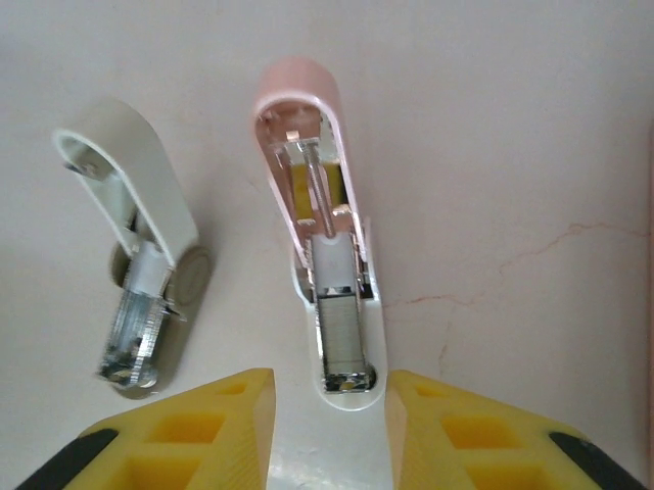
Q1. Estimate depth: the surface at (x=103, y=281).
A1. 17.0 cm

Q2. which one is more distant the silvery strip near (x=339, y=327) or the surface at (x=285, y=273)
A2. the surface at (x=285, y=273)

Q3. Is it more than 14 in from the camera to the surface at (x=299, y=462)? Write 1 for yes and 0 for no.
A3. 0

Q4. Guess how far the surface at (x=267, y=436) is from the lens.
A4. 8.4 cm

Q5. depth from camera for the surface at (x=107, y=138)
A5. 9.7 cm

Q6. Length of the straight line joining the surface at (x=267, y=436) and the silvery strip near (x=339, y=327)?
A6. 5.3 cm

